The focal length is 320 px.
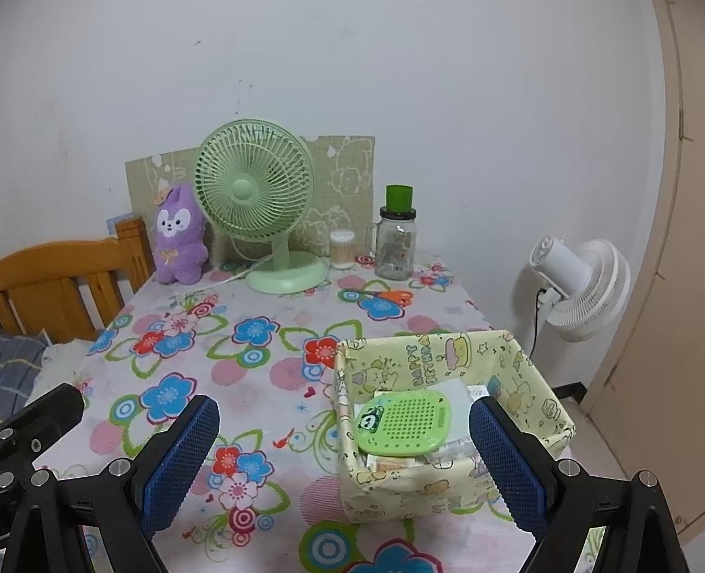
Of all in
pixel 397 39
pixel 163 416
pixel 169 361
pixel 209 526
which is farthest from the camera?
pixel 397 39

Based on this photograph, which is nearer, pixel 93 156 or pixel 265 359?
pixel 265 359

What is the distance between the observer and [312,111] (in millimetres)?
616

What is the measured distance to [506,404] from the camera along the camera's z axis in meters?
0.305

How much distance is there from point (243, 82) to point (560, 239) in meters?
0.937

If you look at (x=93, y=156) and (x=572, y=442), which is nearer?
(x=93, y=156)

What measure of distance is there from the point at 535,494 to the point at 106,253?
0.904 m

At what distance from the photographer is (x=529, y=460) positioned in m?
0.068

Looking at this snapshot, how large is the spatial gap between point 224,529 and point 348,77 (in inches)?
30.46

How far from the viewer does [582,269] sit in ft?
2.133

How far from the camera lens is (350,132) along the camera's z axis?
0.649 meters

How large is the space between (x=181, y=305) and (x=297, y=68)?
545mm

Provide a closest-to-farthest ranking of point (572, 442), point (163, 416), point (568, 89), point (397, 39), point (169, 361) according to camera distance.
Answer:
1. point (163, 416)
2. point (169, 361)
3. point (397, 39)
4. point (568, 89)
5. point (572, 442)

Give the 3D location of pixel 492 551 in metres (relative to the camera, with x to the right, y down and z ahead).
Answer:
(0.128, 0.231, 0.192)

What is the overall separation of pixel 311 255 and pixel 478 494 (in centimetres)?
58.7

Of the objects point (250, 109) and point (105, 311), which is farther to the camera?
point (105, 311)

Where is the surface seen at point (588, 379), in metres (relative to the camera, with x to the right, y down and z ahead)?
(1.114, 0.412, 1.166)

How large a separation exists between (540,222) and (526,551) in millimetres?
824

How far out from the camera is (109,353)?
1.391ft

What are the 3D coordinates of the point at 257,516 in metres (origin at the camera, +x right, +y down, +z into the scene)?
(-0.087, 0.210, 0.232)

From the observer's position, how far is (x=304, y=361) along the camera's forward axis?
0.435m

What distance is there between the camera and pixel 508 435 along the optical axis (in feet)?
0.269

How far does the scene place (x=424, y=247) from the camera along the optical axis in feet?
2.594
